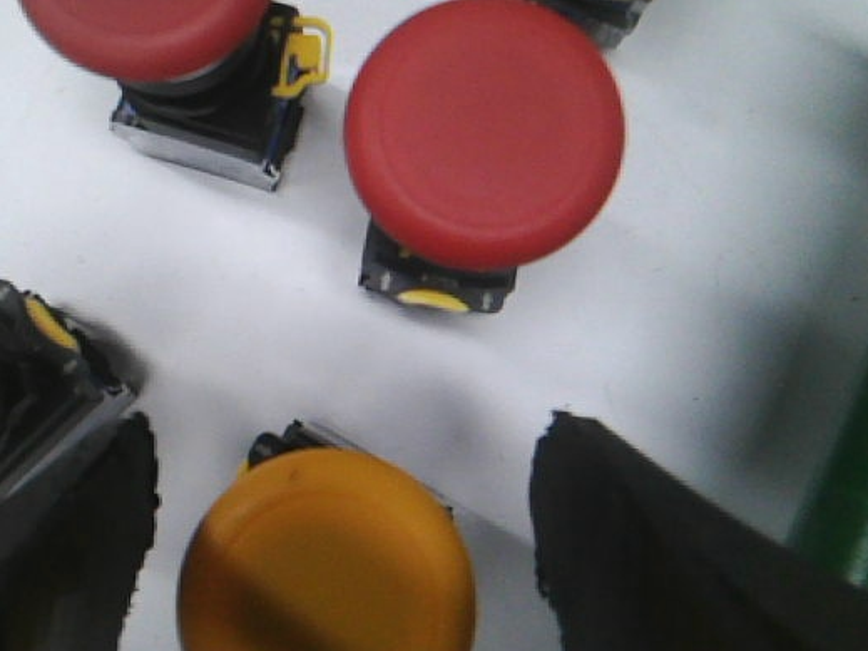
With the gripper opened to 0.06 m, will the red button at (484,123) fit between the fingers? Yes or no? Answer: yes
